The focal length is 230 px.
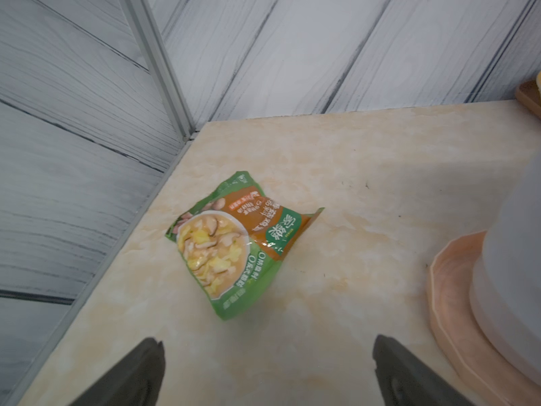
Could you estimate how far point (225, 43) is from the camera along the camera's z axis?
370 millimetres

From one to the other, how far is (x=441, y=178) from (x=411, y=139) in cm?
8.4

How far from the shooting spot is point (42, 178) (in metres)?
0.237

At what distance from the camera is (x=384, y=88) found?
0.370 m

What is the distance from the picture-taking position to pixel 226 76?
39.9cm

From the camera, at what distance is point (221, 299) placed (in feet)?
0.597

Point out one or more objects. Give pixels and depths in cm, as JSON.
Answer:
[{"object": "green soup packet", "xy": [237, 246], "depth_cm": 21.3}]

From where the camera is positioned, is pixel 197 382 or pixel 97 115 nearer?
pixel 197 382

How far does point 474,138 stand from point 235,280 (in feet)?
1.159

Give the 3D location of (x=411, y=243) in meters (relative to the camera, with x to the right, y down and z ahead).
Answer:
(0.131, 0.036, 0.216)

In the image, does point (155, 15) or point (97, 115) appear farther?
point (155, 15)

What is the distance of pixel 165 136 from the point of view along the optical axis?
1.357 feet

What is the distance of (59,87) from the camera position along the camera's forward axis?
260 mm

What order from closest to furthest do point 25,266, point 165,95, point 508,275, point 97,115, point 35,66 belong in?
point 508,275 < point 25,266 < point 35,66 < point 97,115 < point 165,95

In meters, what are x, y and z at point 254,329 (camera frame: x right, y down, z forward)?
(-0.013, 0.096, 0.179)

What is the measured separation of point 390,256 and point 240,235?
0.140m

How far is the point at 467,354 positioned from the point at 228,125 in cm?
42.6

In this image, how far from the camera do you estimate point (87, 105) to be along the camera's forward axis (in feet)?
0.952
